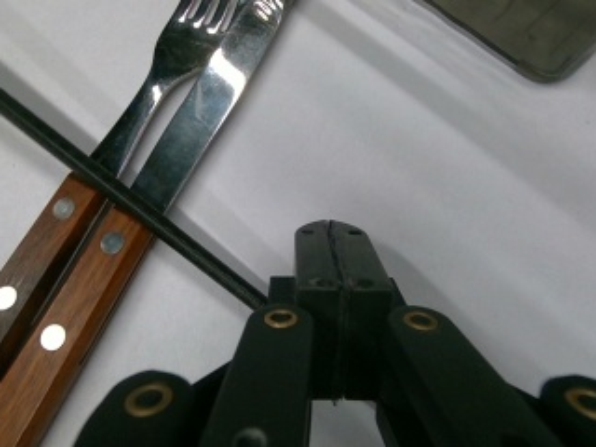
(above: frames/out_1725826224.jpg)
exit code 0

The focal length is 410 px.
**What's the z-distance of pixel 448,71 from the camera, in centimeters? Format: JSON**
{"estimate_cm": 13.0}

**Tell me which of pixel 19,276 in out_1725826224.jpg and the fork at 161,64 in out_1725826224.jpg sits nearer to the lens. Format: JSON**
{"estimate": "pixel 19,276 in out_1725826224.jpg"}

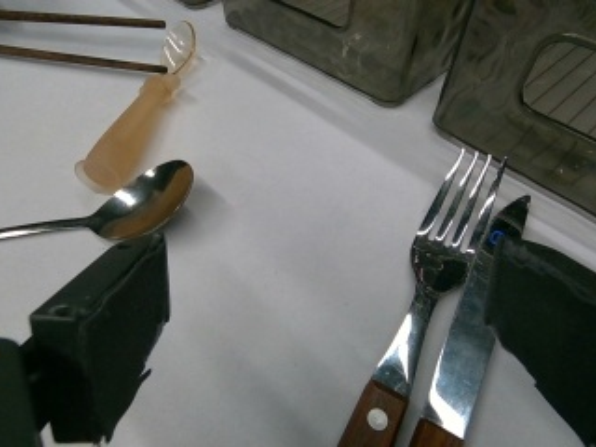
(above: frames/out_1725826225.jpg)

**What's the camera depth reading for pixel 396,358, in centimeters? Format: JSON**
{"estimate_cm": 13.2}

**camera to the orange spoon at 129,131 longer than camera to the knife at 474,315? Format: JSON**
{"estimate": true}

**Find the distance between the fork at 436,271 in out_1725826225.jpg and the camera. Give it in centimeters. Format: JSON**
{"estimate_cm": 15.3}

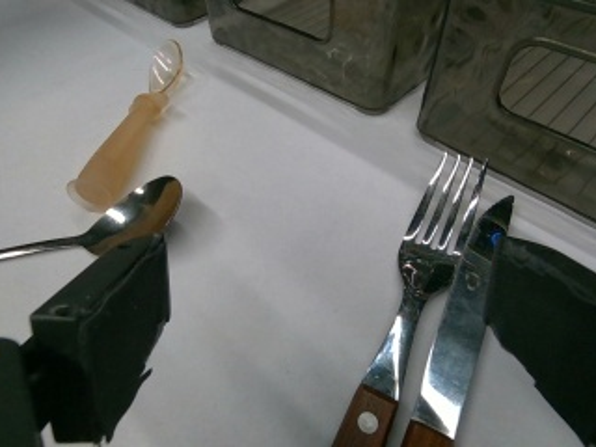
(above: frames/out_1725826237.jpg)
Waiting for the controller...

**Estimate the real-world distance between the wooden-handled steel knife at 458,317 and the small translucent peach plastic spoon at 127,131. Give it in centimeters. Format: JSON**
{"estimate_cm": 17.6}

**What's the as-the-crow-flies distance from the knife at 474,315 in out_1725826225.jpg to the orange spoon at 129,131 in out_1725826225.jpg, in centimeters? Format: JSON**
{"estimate_cm": 16.8}

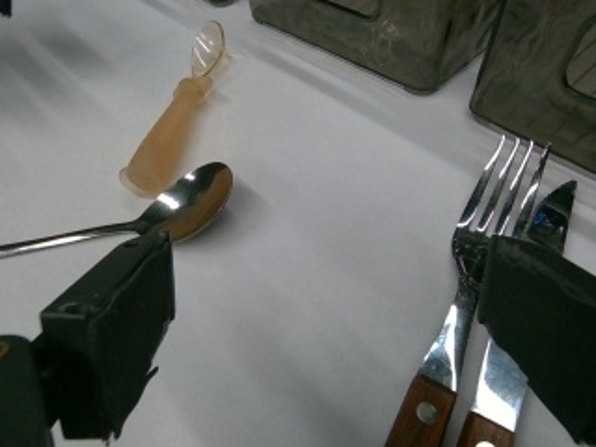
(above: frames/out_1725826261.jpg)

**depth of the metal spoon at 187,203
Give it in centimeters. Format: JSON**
{"estimate_cm": 16.5}

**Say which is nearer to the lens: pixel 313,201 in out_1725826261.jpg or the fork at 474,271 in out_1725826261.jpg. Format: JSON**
{"estimate": "fork at 474,271 in out_1725826261.jpg"}

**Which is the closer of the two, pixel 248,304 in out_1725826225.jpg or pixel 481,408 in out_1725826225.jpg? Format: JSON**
{"estimate": "pixel 481,408 in out_1725826225.jpg"}

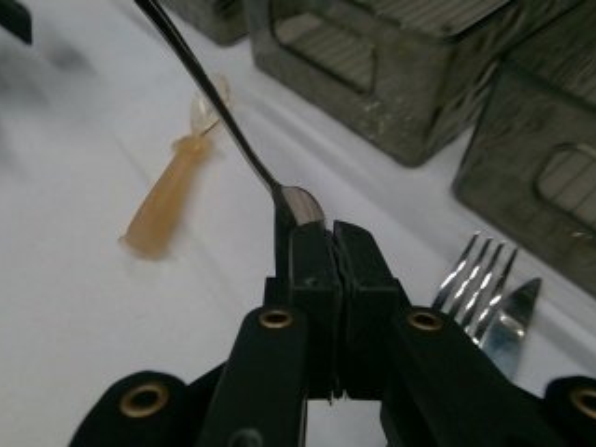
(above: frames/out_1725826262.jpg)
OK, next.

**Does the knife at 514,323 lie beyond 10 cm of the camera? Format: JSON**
{"estimate": true}

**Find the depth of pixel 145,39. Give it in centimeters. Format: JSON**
{"estimate_cm": 32.6}

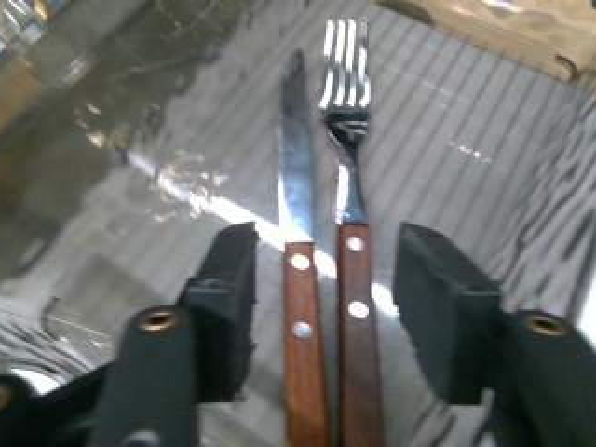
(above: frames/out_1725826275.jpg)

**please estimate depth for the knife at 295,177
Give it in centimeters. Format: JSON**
{"estimate_cm": 18.7}

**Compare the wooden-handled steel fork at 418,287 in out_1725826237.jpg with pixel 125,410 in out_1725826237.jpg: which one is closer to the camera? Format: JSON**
{"estimate": "pixel 125,410 in out_1725826237.jpg"}

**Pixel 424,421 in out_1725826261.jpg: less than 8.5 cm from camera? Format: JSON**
{"estimate": false}

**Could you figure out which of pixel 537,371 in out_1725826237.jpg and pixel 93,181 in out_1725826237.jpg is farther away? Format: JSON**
{"estimate": "pixel 93,181 in out_1725826237.jpg"}

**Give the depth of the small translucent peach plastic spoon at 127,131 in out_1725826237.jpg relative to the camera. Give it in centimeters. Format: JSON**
{"estimate_cm": 20.5}

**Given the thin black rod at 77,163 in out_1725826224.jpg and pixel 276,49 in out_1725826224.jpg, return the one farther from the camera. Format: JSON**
{"estimate": "pixel 276,49 in out_1725826224.jpg"}

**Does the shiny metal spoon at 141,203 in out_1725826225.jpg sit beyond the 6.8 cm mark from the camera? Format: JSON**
{"estimate": true}

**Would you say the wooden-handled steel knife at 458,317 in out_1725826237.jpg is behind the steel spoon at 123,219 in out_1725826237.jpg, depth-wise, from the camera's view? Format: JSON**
{"estimate": false}

